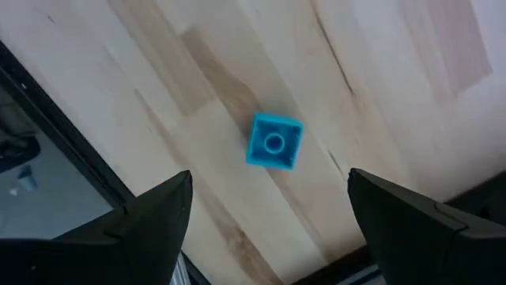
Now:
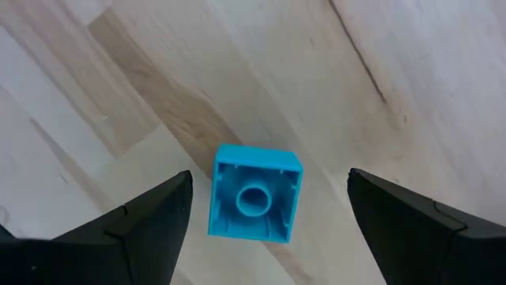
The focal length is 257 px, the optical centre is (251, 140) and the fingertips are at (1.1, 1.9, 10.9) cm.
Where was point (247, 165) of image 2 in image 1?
[273, 123]
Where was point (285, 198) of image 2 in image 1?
[292, 142]
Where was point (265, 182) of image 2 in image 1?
[280, 136]
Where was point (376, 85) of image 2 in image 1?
[348, 82]
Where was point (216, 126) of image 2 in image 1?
[251, 101]
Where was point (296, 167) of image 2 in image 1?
[300, 125]
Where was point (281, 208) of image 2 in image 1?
[289, 148]
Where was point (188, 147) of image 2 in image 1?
[232, 113]
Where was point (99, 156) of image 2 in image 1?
[174, 116]
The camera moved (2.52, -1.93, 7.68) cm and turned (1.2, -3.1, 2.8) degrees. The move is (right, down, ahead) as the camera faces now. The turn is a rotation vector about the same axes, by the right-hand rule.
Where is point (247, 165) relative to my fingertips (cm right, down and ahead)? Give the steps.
Match in image 1: (273, 123)
Lens distortion: small
With the camera's turn undone = (273, 123) rotated by (-1.2, 3.1, -2.8) degrees = (286, 127)
Disparity in x = 286 - 247 = 39 px
Pixels from centre = 286 - 251 = 35 px
Depth = (focal length * move right - pixels from centre * move ahead) / disparity = (257 * 2.52 - 35 * 7.68) / 39 = (647.64 - 268.8) / 39 = 378.84 / 39 = 9.7 cm
Right of the camera = (x - centre x) * depth / focal length = (247 - 251) * 9.7 / 257 = -0.2 cm
Down from the camera = (y - centre y) * depth / focal length = (165 - 140) * 9.7 / 257 = 0.9 cm
From the fingertips = (right, down, depth) - fingertips = (-0.2, 0.9, 9.7) - (1.1, 1.9, 10.9) = (-1.3, -1.0, -1.2) cm
Between the fingers? maybe
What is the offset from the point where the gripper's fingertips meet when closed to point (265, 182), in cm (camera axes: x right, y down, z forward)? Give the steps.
Match in image 1: (280, 136)
Lens distortion: small
With the camera's turn undone = (280, 136) rotated by (-1.2, 3.1, -2.8) degrees = (294, 140)
Disparity in y = 140 - 182 = -42 px
Pixels from centre = 140 - 140 = 0 px
Depth = (focal length * move down - pixels from centre * move ahead) / disparity = (257 * (-1.93) - 0 * 7.68) / (-42) = (-496.01 - 0) / (-42) = -496.01 / (-42) = 11.8 cm
Right of the camera = (x - centre x) * depth / focal length = (265 - 251) * 11.8 / 257 = 0.6 cm
Down from the camera = (y - centre y) * depth / focal length = (182 - 140) * 11.8 / 257 = 1.9 cm
From the fingertips = (right, down, depth) - fingertips = (0.6, 1.9, 11.8) - (1.1, 1.9, 10.9) = (-0.5, 0.0, 0.9) cm
Between the fingers? maybe
